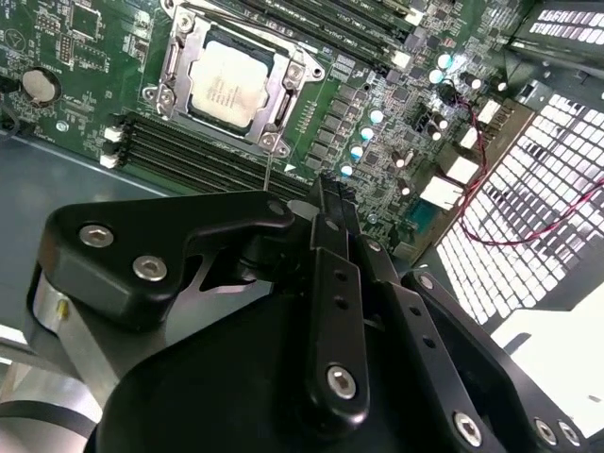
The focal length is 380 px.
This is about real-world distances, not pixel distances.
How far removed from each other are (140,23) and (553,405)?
0.853ft

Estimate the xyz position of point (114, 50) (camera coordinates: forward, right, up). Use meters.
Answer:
(0.229, -0.115, 0.108)

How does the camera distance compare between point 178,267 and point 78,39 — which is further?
point 78,39

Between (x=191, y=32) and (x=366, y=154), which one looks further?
(x=366, y=154)

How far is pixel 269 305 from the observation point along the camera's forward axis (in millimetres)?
85

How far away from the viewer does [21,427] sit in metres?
0.286

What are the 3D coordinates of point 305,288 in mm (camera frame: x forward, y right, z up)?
(91, 1, -15)

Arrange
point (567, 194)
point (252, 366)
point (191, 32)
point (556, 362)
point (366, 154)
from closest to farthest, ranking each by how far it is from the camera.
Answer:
1. point (252, 366)
2. point (567, 194)
3. point (191, 32)
4. point (366, 154)
5. point (556, 362)

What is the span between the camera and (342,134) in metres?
0.249

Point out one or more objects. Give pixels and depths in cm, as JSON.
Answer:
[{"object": "cpu", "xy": [228, 84], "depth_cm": 22.9}]

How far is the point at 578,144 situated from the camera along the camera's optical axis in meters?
0.165

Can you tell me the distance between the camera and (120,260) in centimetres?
7.1

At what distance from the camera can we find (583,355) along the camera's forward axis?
38.3 cm

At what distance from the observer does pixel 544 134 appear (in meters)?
0.190

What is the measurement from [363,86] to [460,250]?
4.56 inches

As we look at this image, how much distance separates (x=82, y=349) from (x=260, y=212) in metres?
0.055

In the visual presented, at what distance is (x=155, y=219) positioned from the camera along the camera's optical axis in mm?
86

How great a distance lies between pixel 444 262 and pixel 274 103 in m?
0.146
